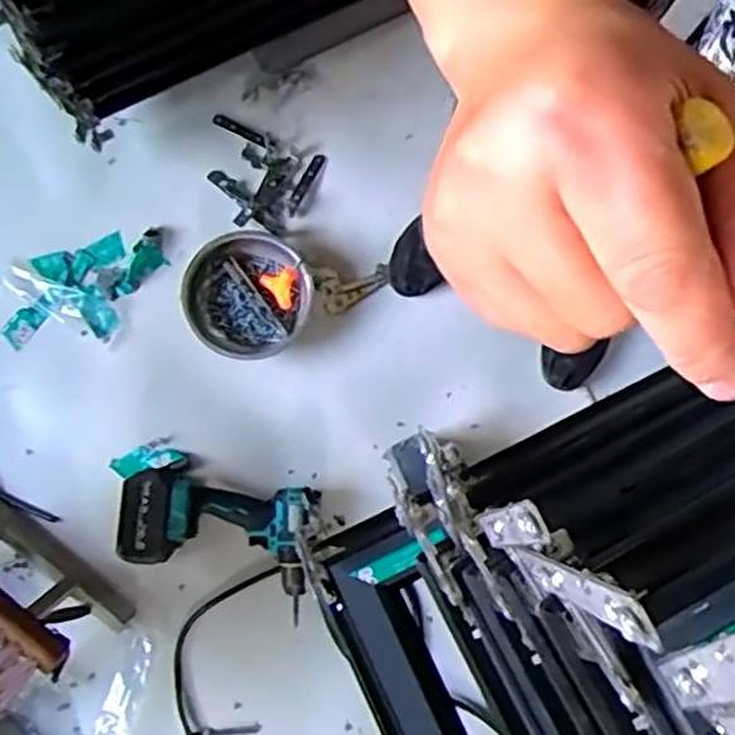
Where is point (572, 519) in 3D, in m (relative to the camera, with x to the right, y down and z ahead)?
(0.138, 0.102, 0.513)

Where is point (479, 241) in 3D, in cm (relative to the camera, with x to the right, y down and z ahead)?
(2.8, -3.2, 19.4)

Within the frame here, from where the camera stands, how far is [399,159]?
119.9 centimetres

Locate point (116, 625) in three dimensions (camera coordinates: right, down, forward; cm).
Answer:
(-34.0, 35.0, 103.4)

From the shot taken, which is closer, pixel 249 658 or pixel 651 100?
pixel 651 100

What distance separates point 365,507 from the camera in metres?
1.088

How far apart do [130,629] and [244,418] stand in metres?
0.324

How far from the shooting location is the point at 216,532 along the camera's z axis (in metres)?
1.054

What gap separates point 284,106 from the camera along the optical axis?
119.2 centimetres

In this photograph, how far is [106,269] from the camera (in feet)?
3.696

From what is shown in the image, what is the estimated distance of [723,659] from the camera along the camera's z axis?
0.803 ft

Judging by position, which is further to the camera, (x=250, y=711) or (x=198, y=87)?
(x=198, y=87)

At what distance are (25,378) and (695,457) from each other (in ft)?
3.026

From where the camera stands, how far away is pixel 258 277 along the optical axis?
113.5 centimetres

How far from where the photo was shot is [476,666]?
22.78 inches

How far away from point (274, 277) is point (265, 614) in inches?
18.73

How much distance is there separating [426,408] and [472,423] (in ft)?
0.236

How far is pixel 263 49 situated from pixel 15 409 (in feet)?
2.094

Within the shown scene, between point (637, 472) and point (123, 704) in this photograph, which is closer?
point (637, 472)

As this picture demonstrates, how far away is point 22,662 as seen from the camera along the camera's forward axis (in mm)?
783

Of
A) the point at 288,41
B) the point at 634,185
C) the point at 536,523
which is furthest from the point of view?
the point at 288,41

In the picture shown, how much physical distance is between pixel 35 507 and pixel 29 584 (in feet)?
0.353

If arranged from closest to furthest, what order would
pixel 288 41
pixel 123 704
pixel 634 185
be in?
pixel 634 185 < pixel 123 704 < pixel 288 41
